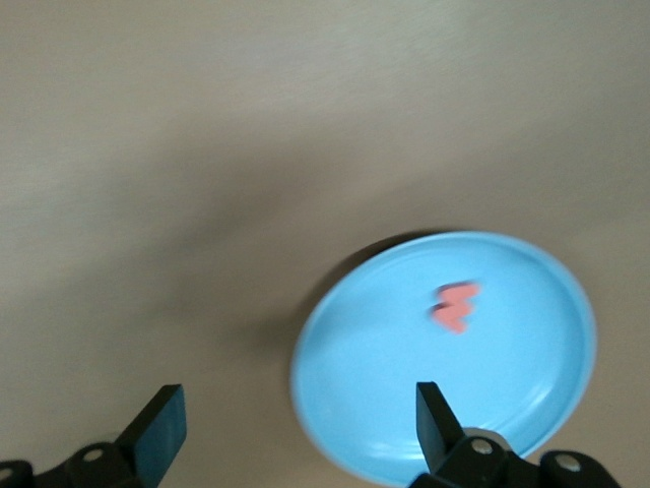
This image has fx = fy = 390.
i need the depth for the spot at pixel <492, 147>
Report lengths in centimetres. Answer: 23.5cm
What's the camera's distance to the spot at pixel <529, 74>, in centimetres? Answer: 22.3cm
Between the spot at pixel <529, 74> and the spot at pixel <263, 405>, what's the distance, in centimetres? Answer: 27.6cm
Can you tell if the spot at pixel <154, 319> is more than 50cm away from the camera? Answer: No
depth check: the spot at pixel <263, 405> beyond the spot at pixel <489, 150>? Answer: Yes
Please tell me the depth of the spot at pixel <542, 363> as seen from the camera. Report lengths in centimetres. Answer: 27.5cm
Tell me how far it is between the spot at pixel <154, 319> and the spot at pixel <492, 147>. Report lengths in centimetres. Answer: 24.0cm
